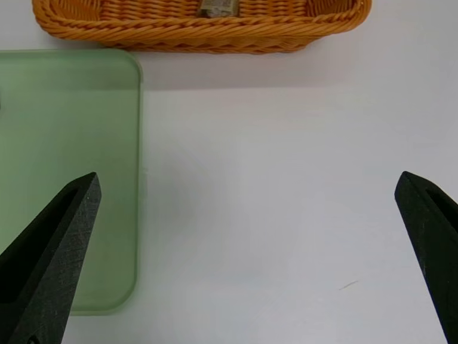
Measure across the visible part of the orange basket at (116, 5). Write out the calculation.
Actual span: about 28.4 cm
Edges: (36, 18), (364, 18)
Apparent span = 364 - 36 = 328 px
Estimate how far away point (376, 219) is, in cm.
38.5
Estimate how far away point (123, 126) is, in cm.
40.2
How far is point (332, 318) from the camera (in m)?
0.365
